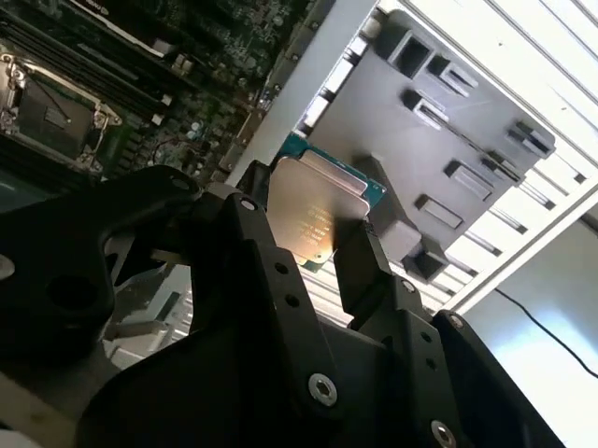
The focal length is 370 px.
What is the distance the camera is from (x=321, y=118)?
0.36 meters

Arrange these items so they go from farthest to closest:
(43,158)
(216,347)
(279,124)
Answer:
1. (43,158)
2. (279,124)
3. (216,347)

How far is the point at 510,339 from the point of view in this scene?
1.846 ft

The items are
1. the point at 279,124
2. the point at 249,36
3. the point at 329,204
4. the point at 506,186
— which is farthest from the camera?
the point at 506,186

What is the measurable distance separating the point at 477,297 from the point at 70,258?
0.52 meters

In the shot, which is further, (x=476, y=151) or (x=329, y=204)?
(x=476, y=151)

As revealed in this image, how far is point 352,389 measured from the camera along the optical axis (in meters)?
0.07

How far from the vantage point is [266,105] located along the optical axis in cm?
23.0

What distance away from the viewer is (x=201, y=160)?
35.9cm

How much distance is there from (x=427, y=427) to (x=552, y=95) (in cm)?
40.8

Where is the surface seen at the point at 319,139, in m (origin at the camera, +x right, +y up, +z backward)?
(0.021, 0.084, -0.372)

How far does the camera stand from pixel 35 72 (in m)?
0.32

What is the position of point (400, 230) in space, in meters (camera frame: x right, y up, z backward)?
(0.073, -0.005, -0.265)

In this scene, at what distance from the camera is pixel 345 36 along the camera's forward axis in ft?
0.57

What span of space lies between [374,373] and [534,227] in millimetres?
450

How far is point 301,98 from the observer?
18.7 centimetres

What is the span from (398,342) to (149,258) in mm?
67

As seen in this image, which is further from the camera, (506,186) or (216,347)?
(506,186)

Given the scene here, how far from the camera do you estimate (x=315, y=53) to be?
0.579 ft

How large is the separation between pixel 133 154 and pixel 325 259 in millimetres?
270

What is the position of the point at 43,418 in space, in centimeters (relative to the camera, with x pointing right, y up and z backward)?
(-3.7, -2.8, -5.3)

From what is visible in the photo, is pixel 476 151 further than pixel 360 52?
Yes

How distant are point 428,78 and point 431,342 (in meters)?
0.31
